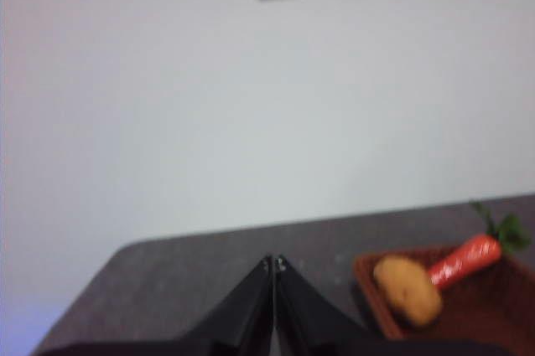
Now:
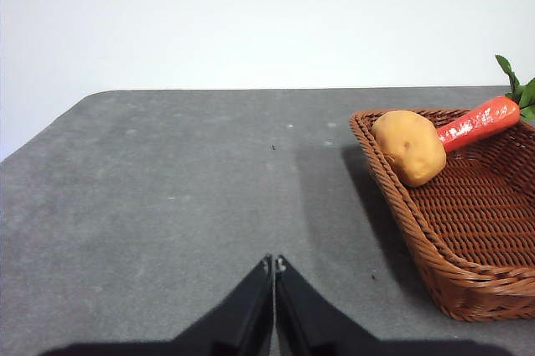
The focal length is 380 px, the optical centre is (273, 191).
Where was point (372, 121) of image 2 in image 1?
[373, 266]
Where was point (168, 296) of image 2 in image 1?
out of view
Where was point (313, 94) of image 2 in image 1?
[319, 227]
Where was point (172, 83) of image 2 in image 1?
[193, 229]
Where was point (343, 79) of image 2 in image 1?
[344, 210]
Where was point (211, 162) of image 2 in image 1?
hidden
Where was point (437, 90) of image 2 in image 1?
[431, 212]
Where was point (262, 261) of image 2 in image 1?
on the gripper
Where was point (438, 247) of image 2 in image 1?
out of view
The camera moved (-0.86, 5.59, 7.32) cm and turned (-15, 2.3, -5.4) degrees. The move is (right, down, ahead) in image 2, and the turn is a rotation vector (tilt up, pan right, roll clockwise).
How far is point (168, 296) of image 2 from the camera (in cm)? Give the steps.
Match in image 1: out of view, so can't triangulate
Estimated depth: about 28.3 cm
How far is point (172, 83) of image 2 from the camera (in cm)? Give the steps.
Match in image 1: (193, 229)
Lens distortion: small
Corrected for the turn = (193, 229) rotated by (15, -2.3, 5.4) degrees = (177, 120)
Parallax in y = 120 - 83 = 37 px
Pixels from centre = 120 - 191 = -71 px
Depth = (focal length * move down - pixels from centre * move ahead) / parallax = (380 * 5.59 - (-71) * 7.32) / 37 = (2124.2 - (-519.72)) / 37 = 2643.92 / 37 = 71.5 cm
